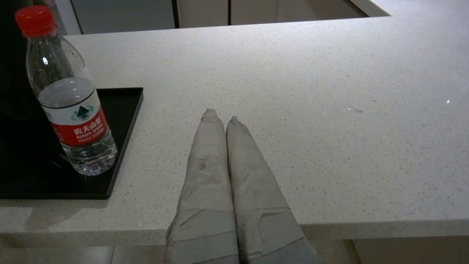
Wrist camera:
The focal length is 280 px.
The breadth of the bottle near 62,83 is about 60mm.
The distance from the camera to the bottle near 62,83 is 301mm.
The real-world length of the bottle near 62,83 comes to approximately 208mm.
